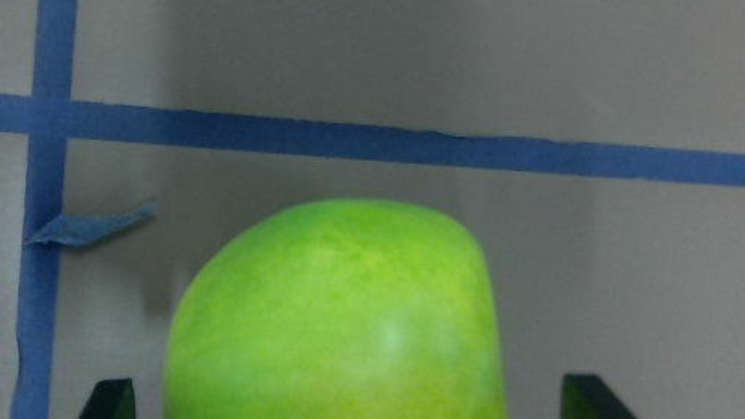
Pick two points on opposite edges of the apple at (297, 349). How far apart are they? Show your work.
Actual size ~ 6.6 cm
Opposite edges: (167, 349), (499, 349)
Apparent size = 499 - 167 = 332 px
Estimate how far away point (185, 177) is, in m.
0.188
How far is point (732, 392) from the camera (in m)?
0.214
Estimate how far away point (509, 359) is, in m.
0.203
